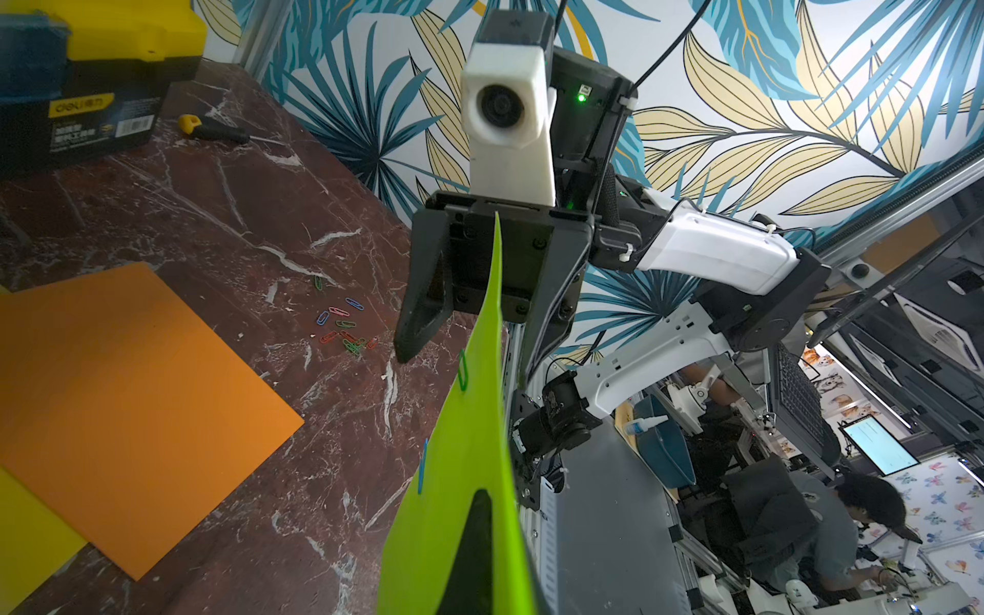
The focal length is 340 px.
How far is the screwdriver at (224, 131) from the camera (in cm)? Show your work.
True size ≈ 14.3 cm
Opposite edges: (178, 123), (275, 140)
Size in the image = √((275 - 178)² + (140 - 123)²) = 98 px
Depth = focal length × true size / size in the image = 340 × 14.3 / 98 = 49.6 cm
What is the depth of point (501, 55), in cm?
13.9
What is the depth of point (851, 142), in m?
0.59
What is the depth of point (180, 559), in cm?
24.3
